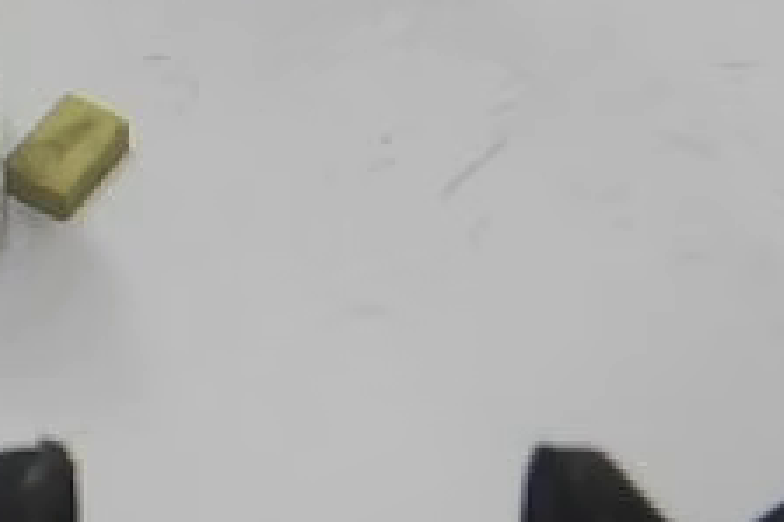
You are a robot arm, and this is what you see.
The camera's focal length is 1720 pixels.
the yellowish eraser breadth:
2.3 cm
depth at the yellowish eraser:
45.8 cm
longest extent of the yellowish eraser:
3.3 cm
